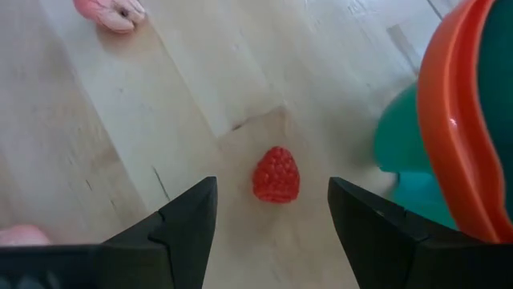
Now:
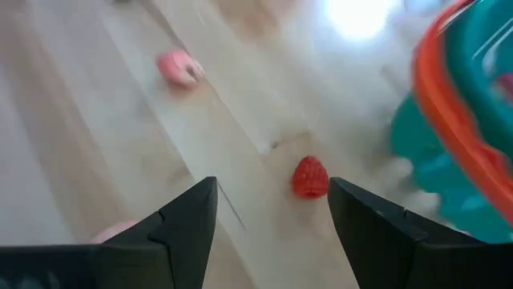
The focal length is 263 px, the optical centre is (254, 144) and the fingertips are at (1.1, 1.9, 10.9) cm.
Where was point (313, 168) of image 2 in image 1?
[280, 166]
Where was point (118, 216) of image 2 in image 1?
[9, 214]
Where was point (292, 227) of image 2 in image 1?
[250, 234]
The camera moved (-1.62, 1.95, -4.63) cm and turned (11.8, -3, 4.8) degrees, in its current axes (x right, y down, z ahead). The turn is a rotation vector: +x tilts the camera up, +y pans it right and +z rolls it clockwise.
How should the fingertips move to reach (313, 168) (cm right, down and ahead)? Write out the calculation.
Same point in image 1: (280, 166)
Lens distortion: small
Corrected for the turn = (280, 166) rotated by (-11.8, 3, -4.8) degrees = (299, 220)
Shift in y = 220 − 168 = 52 px
Pixels from centre = 220 − 144 = 76 px
Depth = (focal length × move down − pixels from centre × move ahead) / shift = (263 × 1.95 − 76 × (-4.63)) / 52 = (512.85 − (-351.88)) / 52 = 864.73 / 52 = 16.6 cm
Right of the camera = (x − centre x) × depth / focal length = (313 − 254) × 16.6 / 263 = 3.7 cm
Down from the camera = (y − centre y) × depth / focal length = (168 − 144) × 16.6 / 263 = 1.5 cm
From the fingertips = (right, down, depth) − fingertips = (3.7, 1.5, 16.6) − (1.1, 1.9, 10.9) = (2.6, -0.4, 5.7) cm
Between the fingers? no
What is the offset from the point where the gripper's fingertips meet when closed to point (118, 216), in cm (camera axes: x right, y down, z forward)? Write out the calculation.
Same point in image 1: (9, 214)
Lens distortion: small
Corrected for the turn = (9, 214) rotated by (-11.8, 3, -4.8) degrees = (23, 293)
Shift in x = 23 − 118 = -95 px
Pixels from centre = 23 − 254 = -231 px
Depth = (focal length × move right − pixels from centre × move ahead) / shift = (263 × (-1.62) − (-231) × (-4.63)) / (-95) = (-426.06 − 1069.53) / (-95) = -1495.59 / (-95) = 15.7 cm
Right of the camera = (x − centre x) × depth / focal length = (118 − 254) × 15.7 / 263 = -8.1 cm
Down from the camera = (y − centre y) × depth / focal length = (216 − 144) × 15.7 / 263 = 4.3 cm
From the fingertips = (right, down, depth) − fingertips = (-8.1, 4.3, 15.7) − (1.1, 1.9, 10.9) = (-9.2, 2.4, 4.8) cm
Between the fingers? no
